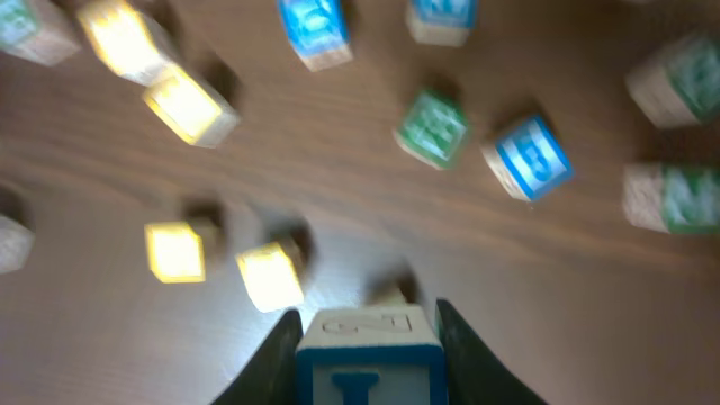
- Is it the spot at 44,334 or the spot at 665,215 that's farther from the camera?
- the spot at 44,334
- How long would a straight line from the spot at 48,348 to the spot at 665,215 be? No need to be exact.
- about 16 in
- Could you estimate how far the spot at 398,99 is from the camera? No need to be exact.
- about 9 in
